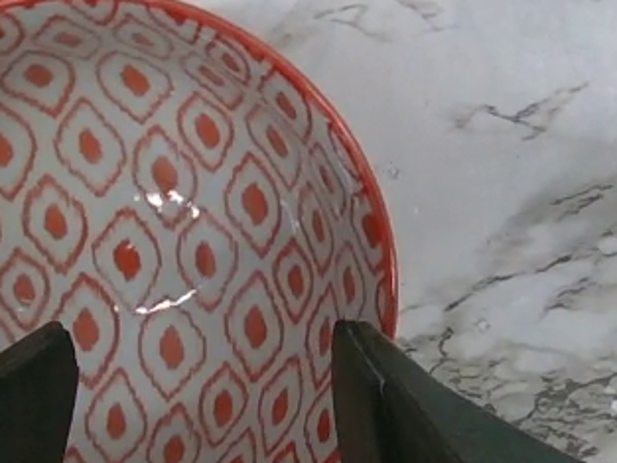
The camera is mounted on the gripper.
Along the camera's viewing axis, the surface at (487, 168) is 214 millimetres out.
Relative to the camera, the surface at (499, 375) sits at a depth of 224 millimetres.
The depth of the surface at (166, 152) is 184 millimetres.
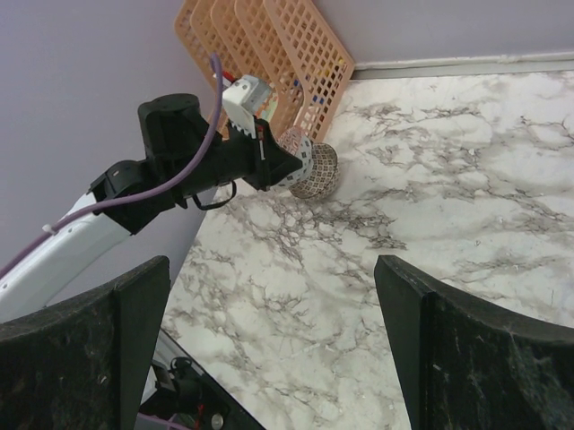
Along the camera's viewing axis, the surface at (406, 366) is 112 millimetres out.
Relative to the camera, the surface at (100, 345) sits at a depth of 92 millimetres.
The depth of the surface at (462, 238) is 521 millimetres.
